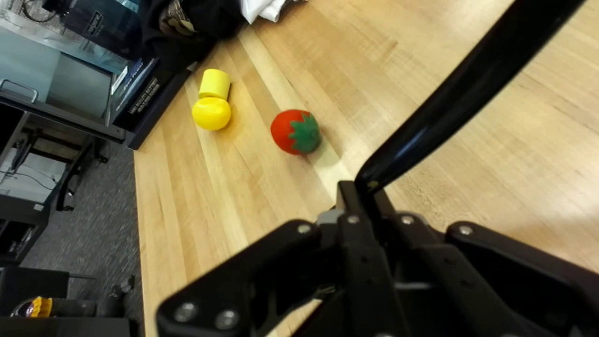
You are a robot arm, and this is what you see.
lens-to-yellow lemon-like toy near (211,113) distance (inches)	17
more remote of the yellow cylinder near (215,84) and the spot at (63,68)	spot at (63,68)
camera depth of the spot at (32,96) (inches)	114
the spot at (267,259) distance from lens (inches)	4
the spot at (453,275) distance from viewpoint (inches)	4
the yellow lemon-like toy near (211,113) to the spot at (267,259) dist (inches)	14
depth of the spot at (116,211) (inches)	126
